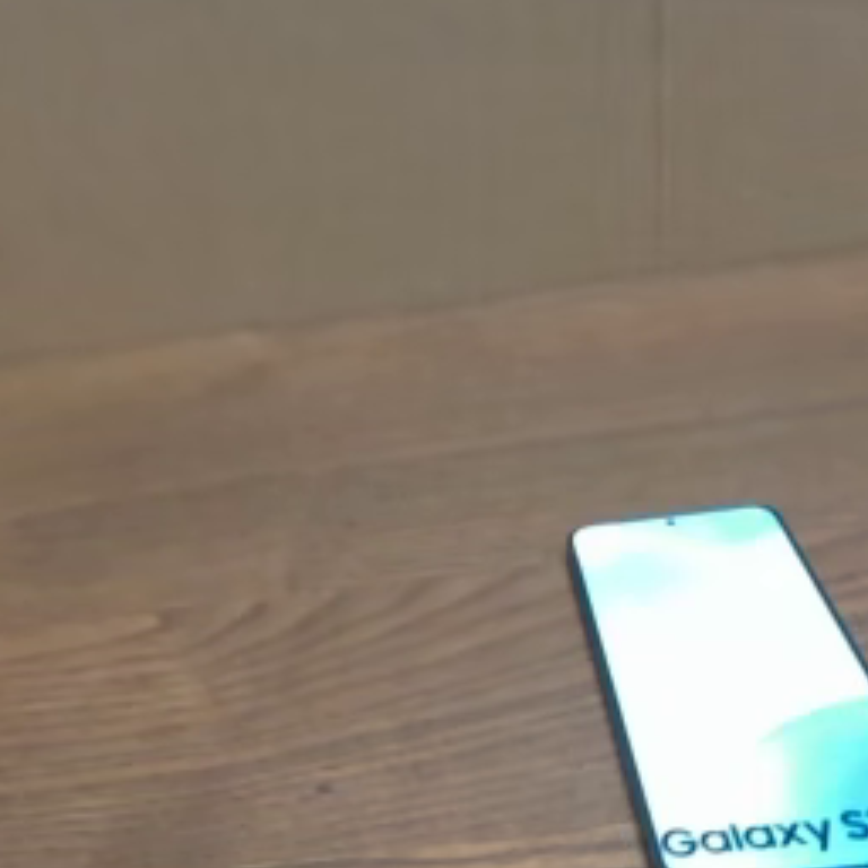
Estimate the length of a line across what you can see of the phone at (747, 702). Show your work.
Real size: about 7.6 cm
Opposite edges: (619, 735), (865, 672)
Size in the image = sqrt((865 - 619)^2 + (735 - 672)^2) = 254 px
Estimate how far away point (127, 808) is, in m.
0.323
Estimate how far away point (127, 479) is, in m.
0.492
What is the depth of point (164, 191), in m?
0.579
